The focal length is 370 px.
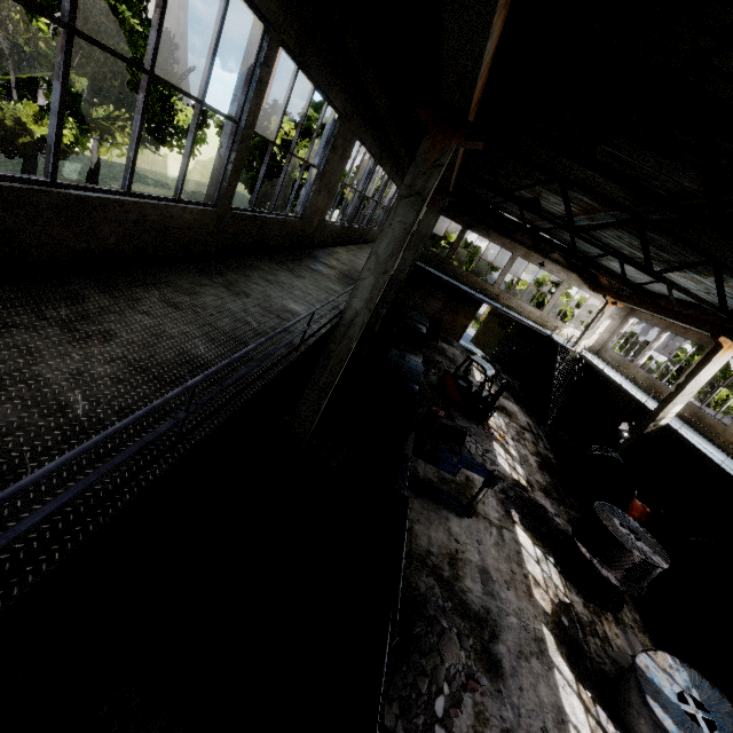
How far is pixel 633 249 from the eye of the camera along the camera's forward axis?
16750mm

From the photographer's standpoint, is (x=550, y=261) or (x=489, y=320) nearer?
(x=550, y=261)

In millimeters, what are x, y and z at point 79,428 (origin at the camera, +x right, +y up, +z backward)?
(-1974, -429, -2521)

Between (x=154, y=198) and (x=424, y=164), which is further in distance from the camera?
(x=424, y=164)

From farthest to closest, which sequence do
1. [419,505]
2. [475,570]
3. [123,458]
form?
[419,505] > [475,570] > [123,458]

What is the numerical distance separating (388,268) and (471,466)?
603cm

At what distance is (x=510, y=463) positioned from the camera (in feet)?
48.6

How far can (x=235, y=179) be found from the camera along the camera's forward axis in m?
6.12

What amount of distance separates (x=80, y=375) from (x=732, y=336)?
19364 mm

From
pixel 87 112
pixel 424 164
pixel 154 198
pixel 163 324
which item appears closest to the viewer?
pixel 163 324

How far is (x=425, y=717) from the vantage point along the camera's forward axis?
5.66 m

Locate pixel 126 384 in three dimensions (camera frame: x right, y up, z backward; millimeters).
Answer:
(-2016, -149, -3080)

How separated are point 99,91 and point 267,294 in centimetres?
1297

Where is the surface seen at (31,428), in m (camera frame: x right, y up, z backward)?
(-2.16, -0.40, -2.36)

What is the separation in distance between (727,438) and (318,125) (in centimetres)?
1944

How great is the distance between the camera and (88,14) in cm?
1223

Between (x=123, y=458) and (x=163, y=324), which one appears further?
(x=163, y=324)

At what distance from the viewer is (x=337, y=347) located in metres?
6.97

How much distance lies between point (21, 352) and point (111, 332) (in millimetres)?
777

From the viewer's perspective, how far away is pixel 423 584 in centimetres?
782

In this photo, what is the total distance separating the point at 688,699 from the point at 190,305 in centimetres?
1143

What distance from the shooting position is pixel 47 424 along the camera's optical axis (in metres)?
2.44

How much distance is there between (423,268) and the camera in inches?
1000
